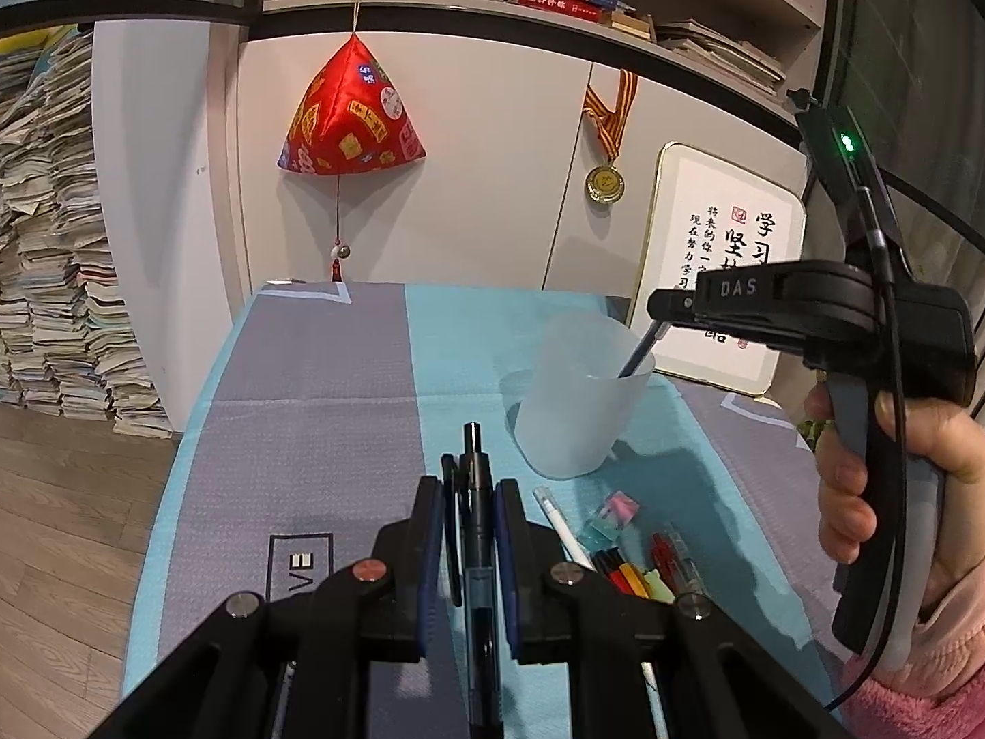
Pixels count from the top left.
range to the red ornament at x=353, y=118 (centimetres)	37.9
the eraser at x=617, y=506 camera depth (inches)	10.2
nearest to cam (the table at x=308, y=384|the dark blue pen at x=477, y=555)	dark blue pen
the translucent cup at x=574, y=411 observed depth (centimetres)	24.4
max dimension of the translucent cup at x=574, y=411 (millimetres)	117
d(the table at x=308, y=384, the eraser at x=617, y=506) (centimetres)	24.9
